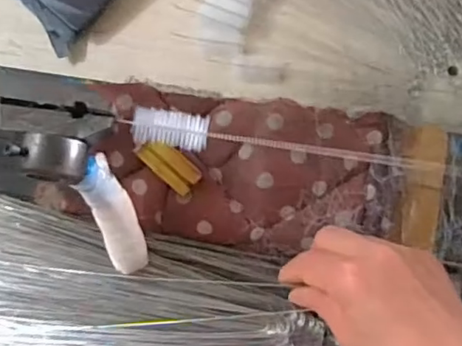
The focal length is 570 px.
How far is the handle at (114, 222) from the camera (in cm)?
37.3
